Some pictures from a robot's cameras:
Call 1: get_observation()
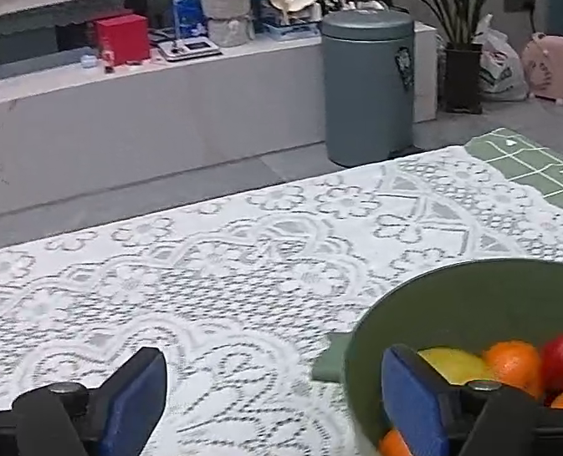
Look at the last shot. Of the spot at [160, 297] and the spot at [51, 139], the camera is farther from the spot at [51, 139].
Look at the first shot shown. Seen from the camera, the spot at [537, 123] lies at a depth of 193 cm.
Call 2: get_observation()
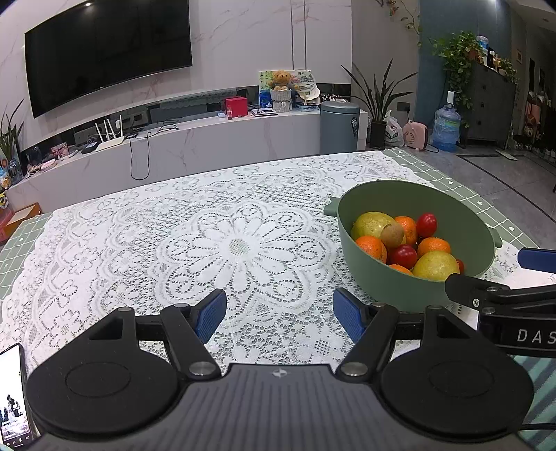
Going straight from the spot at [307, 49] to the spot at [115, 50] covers 133 cm.
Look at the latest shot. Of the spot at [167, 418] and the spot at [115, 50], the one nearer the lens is the spot at [167, 418].
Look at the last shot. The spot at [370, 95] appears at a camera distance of 172 cm.
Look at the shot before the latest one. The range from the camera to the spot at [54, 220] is 153 cm.
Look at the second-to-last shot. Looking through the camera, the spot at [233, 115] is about 170 cm away.
